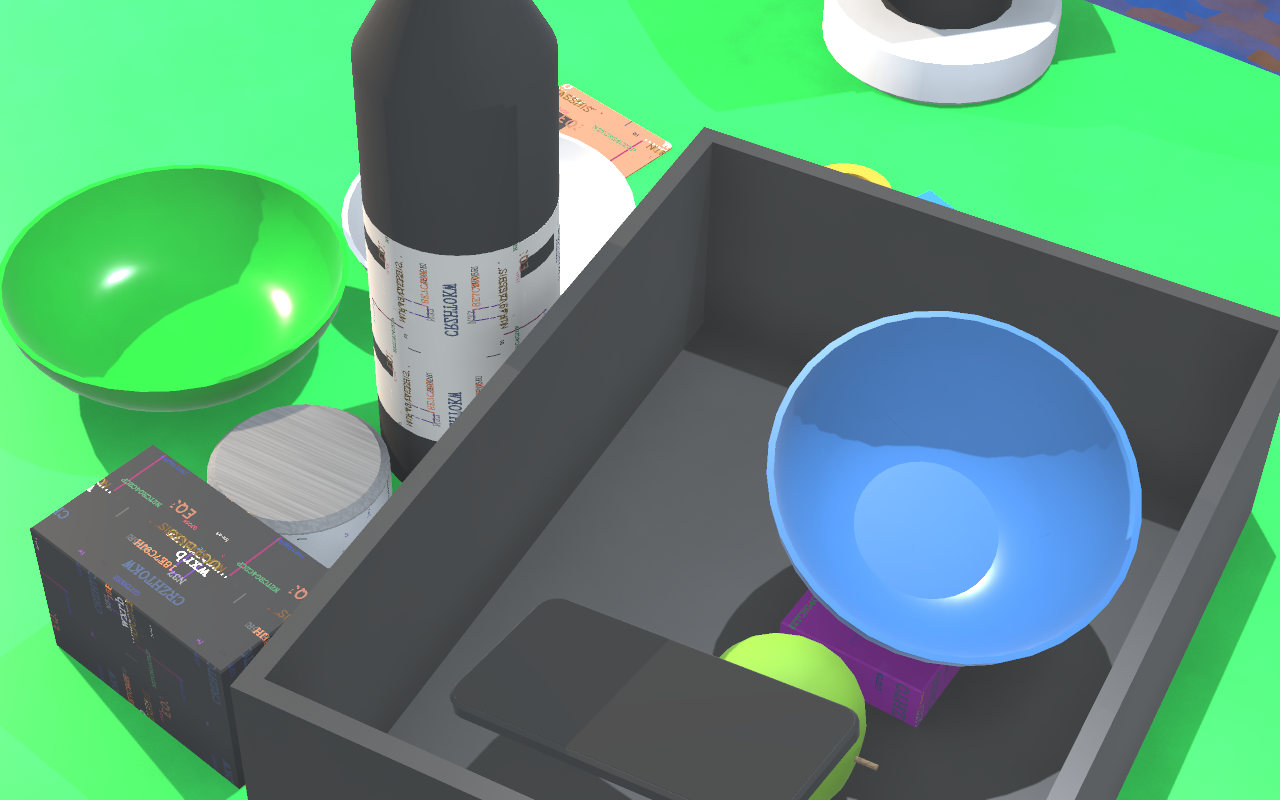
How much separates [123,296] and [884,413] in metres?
0.41

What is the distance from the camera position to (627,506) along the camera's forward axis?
1124 mm

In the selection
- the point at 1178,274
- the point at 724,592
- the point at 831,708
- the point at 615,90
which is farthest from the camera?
the point at 615,90

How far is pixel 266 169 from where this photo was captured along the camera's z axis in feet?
4.30

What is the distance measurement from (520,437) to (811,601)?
0.15 m

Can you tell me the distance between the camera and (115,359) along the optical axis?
1.19 meters

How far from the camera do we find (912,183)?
131.3cm

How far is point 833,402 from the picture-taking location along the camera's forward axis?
3.449ft

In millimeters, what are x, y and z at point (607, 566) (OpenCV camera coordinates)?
(-15, 77, 1096)

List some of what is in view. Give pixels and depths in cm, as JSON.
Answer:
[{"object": "bowl", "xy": [953, 488], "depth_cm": 106.9}, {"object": "can", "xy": [305, 475], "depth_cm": 109.0}]

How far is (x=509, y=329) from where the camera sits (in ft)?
3.47

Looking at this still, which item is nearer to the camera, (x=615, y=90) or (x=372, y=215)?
(x=372, y=215)

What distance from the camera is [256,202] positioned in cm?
123.5

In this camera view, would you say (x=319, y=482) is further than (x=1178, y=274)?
No

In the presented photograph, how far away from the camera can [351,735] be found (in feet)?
2.87

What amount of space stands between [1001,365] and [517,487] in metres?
0.22

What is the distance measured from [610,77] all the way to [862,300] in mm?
292

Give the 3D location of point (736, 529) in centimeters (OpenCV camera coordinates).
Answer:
(4.6, 6.1, 111.5)
